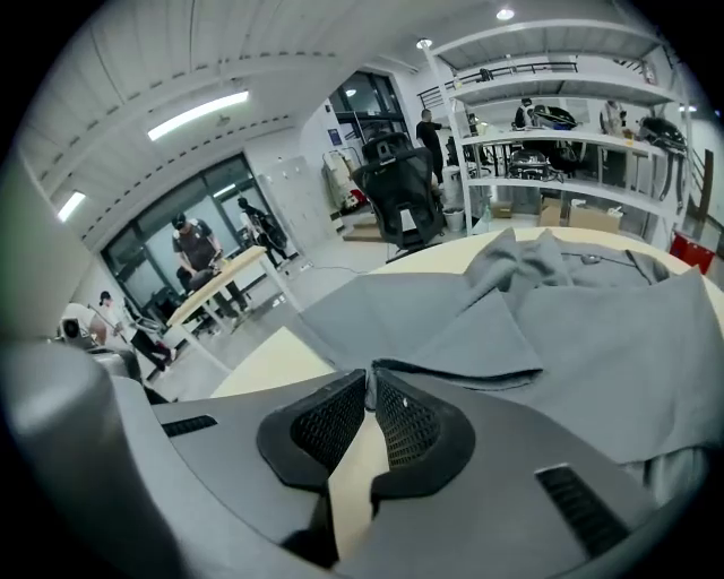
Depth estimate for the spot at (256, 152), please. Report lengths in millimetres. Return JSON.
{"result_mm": 2429}
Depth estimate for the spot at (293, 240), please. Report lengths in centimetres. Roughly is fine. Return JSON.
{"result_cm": 312}
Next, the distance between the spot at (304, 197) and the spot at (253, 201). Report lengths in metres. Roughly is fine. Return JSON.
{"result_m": 1.14}
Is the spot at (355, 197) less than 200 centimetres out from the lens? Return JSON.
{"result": false}
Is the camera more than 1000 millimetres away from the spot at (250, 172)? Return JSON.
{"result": true}
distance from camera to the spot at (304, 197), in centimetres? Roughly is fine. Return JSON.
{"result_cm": 294}
